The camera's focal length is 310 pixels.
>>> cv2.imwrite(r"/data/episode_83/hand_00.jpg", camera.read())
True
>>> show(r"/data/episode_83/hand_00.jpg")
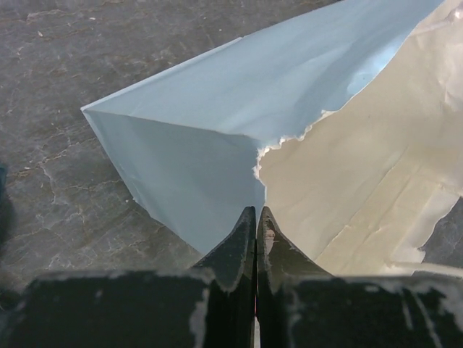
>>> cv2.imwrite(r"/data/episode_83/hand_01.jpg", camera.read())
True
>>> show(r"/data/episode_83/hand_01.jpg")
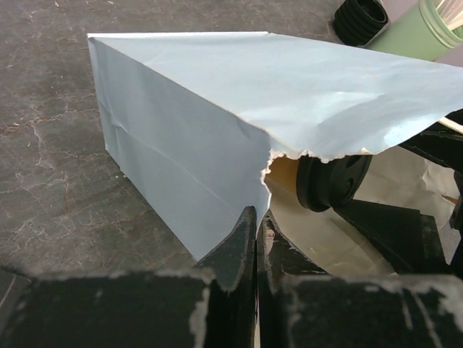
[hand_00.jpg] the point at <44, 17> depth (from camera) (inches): 14.5
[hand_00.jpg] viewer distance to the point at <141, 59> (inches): 15.5
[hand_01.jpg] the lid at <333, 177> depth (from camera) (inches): 8.8
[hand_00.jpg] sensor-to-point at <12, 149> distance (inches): 12.7
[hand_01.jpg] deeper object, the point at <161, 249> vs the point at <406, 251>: point at <161, 249>
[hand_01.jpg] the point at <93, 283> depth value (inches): 1.4
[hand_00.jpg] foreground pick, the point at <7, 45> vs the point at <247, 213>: point at <247, 213>
